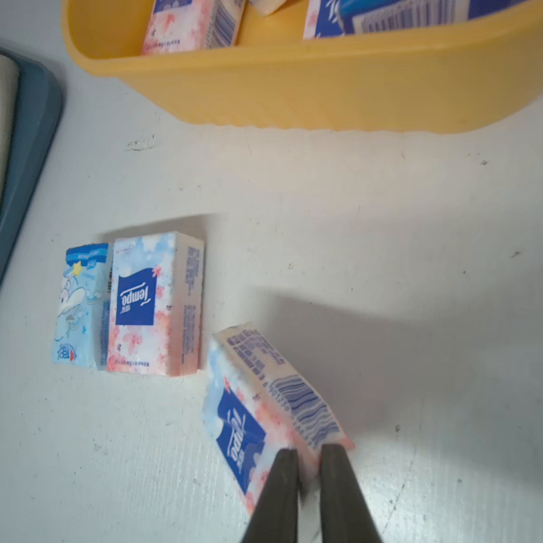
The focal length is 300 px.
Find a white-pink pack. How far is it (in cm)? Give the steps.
Pixel: (140, 306)
Edge pixels: (110, 301), (200, 305)
Apparent size = sqrt((200 - 110)**2 + (305 - 301)**2) = 90 px
Physical size ~ 5.3 cm
Distance from the camera = focal length * physical size / apparent size = 300 * 5.3 / 90 = 17.7 cm
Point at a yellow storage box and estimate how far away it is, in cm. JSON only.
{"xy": [304, 94], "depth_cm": 12.5}
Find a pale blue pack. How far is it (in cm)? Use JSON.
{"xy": [80, 306], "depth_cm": 18.3}
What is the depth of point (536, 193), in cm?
12.2
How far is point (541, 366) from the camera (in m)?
0.12
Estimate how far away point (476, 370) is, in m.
0.12
